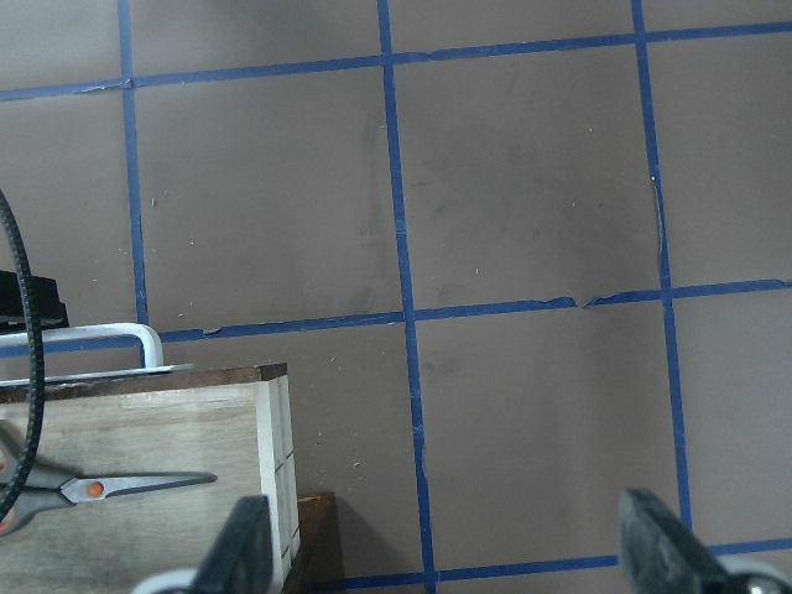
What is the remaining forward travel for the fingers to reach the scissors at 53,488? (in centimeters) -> 22.0
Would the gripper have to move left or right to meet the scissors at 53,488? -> left
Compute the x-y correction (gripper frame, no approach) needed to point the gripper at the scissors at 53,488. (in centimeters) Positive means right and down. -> (-25.0, 9.6)
